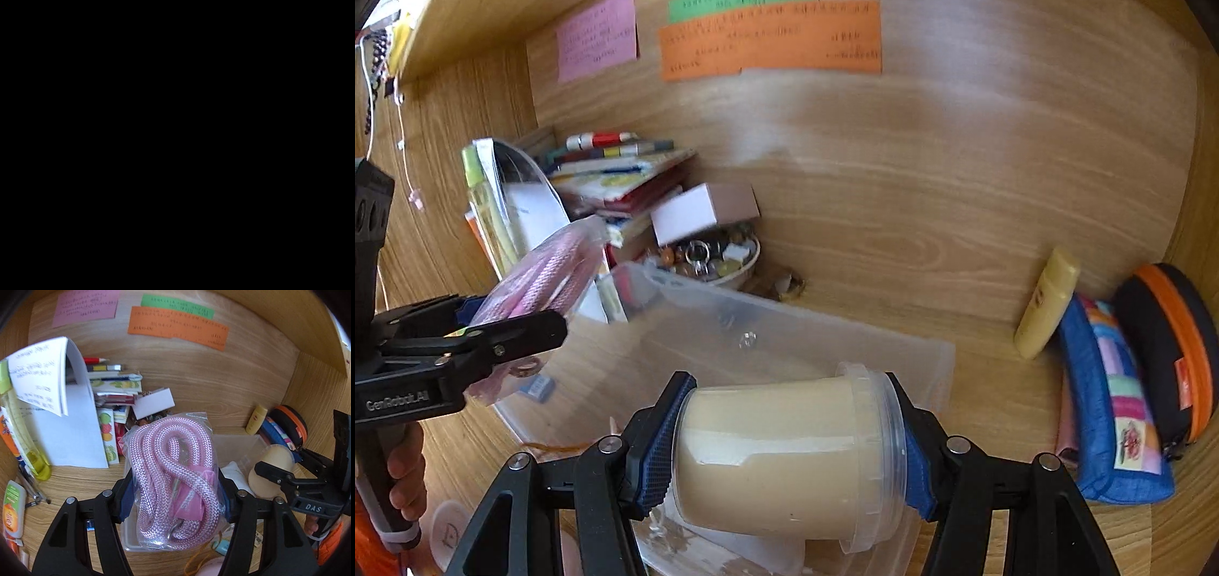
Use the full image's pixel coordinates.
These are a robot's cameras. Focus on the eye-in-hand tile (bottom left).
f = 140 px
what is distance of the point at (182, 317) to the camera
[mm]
190 mm

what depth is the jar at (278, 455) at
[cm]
14.0 cm

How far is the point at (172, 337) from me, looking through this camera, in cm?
21.8 cm

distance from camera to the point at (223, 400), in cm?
33.9 cm

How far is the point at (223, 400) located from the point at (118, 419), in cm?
26.9 cm

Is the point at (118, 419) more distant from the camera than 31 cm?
no

